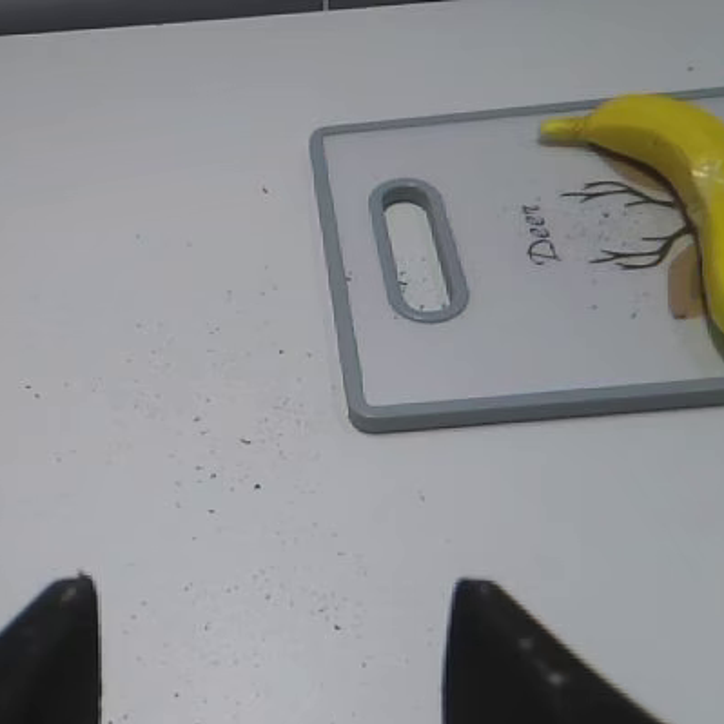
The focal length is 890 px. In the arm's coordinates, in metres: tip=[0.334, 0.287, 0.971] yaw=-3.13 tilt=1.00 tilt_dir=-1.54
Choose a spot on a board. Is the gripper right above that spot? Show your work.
Board: at (396, 389)
Spot straight below the gripper: below the picture
Gap right in the picture ≈ 0.057 m
Gap up in the picture ≈ 0.211 m
Picture right, in the arm's axes = (cos(yaw), sin(yaw)) = (cos(-3.13), sin(-3.13)) = (-1.000, -0.012)
Picture up, in the arm's axes = (-sin(yaw), cos(yaw)) = (0.012, -1.000)
Move = gap right × picture right + gap up × picture up = 0.057 × (-1.000, -0.012) + 0.211 × (0.012, -1.000) = (-0.054, -0.212) m
Goal = tip + move = (0.334, 0.287) + (-0.054, -0.212) = (0.280, 0.075) m
Length of the move = √((-0.054)² + (-0.212)²) = 0.219 m
Lined up (within 0.02 m)? 0.219 ≥ 0.02, so no
